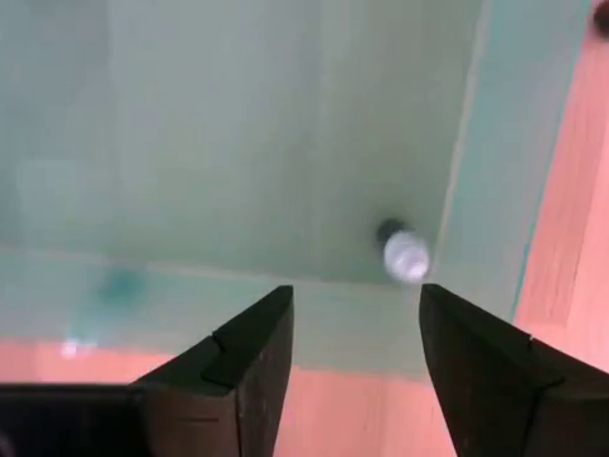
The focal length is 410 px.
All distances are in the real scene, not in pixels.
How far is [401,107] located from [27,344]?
225 millimetres

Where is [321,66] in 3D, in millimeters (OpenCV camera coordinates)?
(8, -74, 189)

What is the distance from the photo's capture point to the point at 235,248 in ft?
0.679

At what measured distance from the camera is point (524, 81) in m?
0.190

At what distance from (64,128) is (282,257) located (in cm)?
11.8

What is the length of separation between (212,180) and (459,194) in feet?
0.399

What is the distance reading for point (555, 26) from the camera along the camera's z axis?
184mm

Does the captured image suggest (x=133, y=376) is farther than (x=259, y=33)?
Yes

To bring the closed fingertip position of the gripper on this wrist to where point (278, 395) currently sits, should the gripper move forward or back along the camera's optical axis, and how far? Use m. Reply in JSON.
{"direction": "back", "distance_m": 0.024}

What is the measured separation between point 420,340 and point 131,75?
19.4cm

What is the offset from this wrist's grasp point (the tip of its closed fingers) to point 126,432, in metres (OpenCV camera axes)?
(-0.031, -0.002, -0.072)

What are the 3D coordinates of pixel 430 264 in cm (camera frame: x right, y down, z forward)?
(6.5, 1.9, 20.9)

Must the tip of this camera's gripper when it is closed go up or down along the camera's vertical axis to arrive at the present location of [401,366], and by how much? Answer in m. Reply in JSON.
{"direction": "down", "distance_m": 0.055}

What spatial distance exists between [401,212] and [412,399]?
4.21 inches

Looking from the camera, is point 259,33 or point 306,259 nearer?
point 259,33

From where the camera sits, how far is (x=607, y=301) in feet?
0.702

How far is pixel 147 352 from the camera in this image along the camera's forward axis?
0.219 metres

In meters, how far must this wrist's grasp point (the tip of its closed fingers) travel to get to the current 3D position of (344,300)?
0.106

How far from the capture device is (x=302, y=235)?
0.675 ft

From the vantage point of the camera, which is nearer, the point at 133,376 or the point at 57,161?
the point at 57,161

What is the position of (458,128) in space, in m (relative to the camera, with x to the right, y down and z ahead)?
(0.074, -0.048, 0.194)

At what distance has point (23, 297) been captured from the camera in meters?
0.213

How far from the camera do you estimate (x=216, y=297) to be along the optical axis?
0.698ft

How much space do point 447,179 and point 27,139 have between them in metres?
0.200

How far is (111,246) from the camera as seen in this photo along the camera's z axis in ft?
0.679
